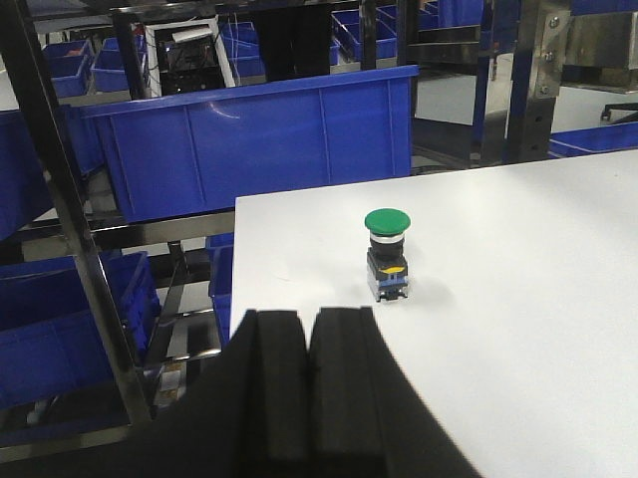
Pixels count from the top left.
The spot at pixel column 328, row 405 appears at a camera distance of 3.2 inches.
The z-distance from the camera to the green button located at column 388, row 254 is 16.1 inches.
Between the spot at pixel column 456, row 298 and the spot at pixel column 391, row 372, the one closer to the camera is the spot at pixel column 391, row 372.
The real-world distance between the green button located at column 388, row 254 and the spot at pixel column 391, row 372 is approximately 12.7 inches.
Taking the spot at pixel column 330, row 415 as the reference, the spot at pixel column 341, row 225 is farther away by 18.5 inches.
